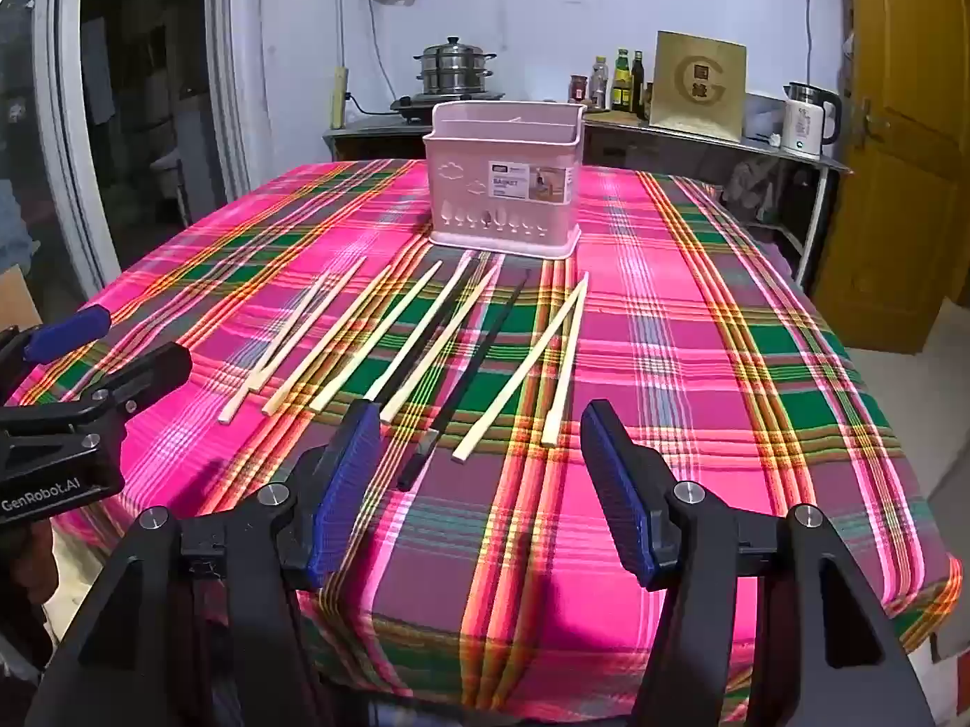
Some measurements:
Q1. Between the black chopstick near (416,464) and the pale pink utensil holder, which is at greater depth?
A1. pale pink utensil holder

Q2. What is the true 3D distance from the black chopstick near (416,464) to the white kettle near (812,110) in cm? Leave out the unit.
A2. 141.8

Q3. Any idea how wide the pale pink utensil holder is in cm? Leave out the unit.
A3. 14.1

